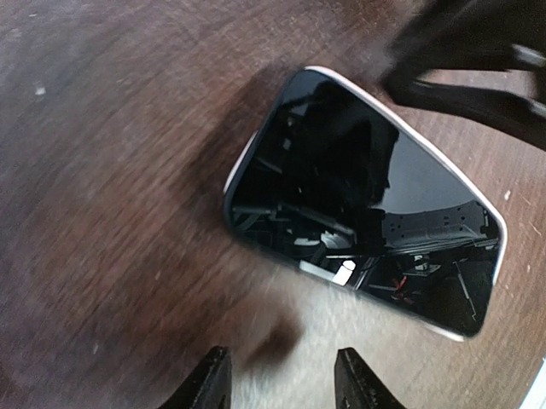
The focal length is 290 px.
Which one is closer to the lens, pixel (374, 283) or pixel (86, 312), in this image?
pixel (86, 312)
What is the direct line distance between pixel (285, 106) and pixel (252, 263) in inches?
roughly 2.6 in
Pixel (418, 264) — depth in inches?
roughly 5.0 in
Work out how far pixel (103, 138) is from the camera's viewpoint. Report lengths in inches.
roughly 3.8 in
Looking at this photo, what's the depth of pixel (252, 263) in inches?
roughly 4.3 in
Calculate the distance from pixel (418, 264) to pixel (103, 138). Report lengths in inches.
roughly 5.9 in
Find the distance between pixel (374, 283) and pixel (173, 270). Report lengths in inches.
roughly 3.3 in
